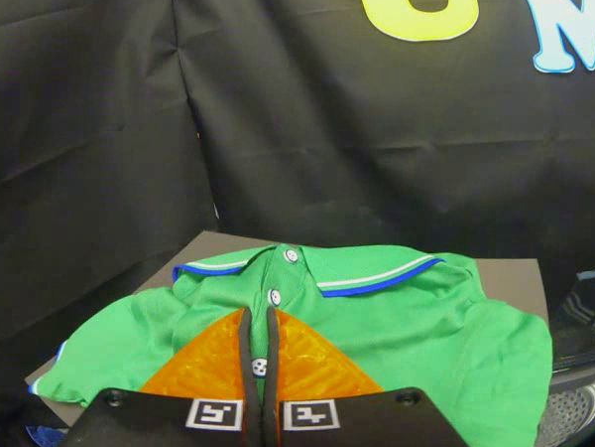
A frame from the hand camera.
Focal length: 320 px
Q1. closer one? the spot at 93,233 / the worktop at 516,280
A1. The worktop at 516,280

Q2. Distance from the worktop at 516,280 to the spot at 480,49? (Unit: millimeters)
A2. Approx. 656 millimeters

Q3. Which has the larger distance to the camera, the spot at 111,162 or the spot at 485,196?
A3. The spot at 485,196

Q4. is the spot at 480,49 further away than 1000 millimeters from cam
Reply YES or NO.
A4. NO

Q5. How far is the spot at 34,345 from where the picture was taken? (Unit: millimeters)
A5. Approx. 554 millimeters

